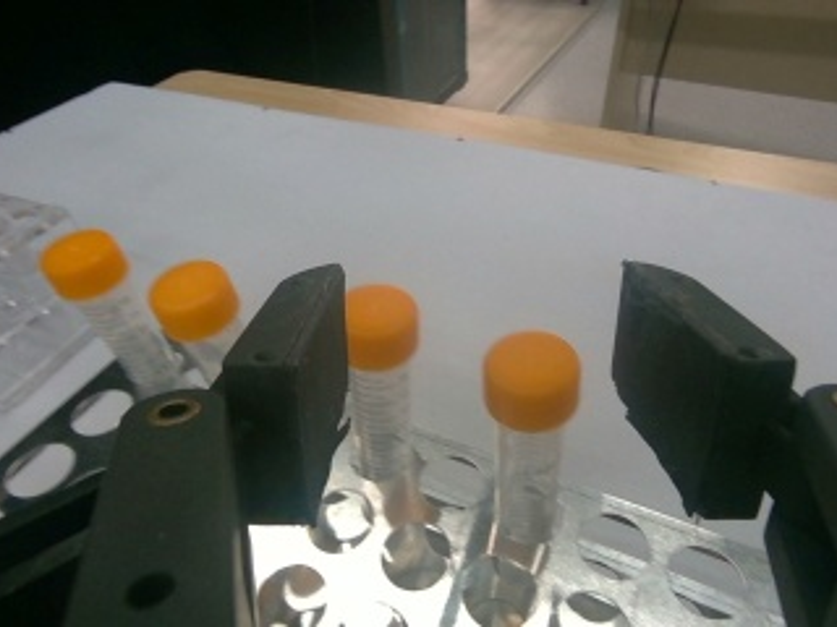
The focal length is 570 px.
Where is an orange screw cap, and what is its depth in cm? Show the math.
Location: (85, 267)
Edge pixels: (54, 284), (115, 244)
Span in pixels = √((115 − 54)² + (284 − 244)²) = 73 px
True span ≈ 2.0 cm
Distance from the camera = focal length × true span ÷ span in pixels = 570 × 2.0 ÷ 73 = 15.6 cm
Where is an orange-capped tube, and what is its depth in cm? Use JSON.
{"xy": [532, 361], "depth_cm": 12.0}
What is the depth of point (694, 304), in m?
0.088
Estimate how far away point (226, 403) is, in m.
0.073
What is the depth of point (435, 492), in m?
0.161
